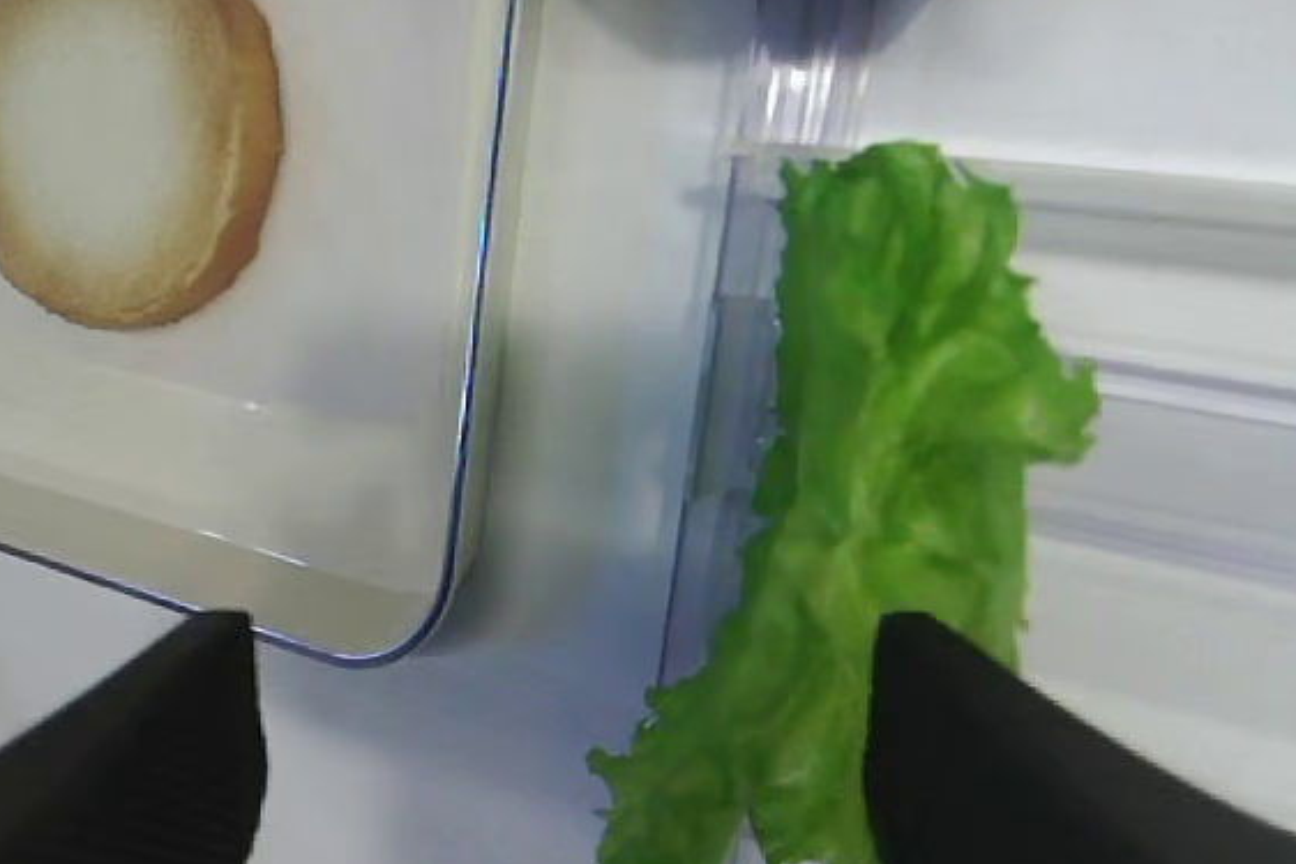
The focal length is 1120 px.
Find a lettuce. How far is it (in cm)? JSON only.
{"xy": [900, 519], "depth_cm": 14.7}
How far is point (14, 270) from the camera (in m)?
0.29
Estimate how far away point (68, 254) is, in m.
0.28
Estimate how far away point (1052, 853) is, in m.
0.08
